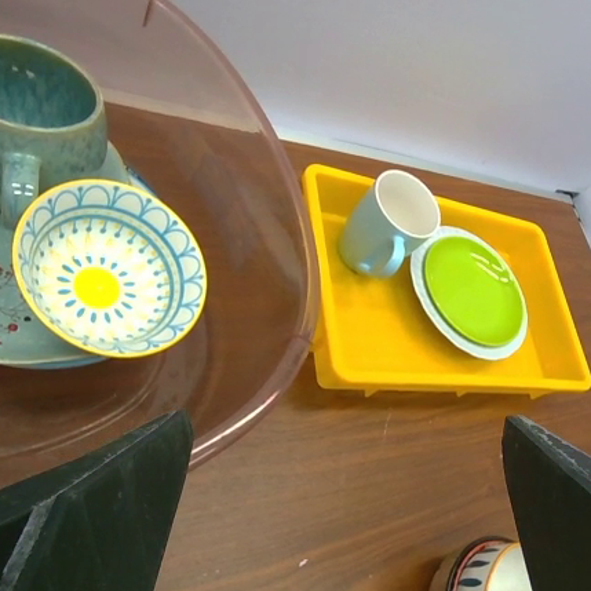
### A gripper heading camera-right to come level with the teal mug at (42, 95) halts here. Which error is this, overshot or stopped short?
Overshot.

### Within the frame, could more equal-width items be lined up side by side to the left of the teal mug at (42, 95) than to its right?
No.

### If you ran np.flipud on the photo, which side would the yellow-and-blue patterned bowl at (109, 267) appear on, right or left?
Left.

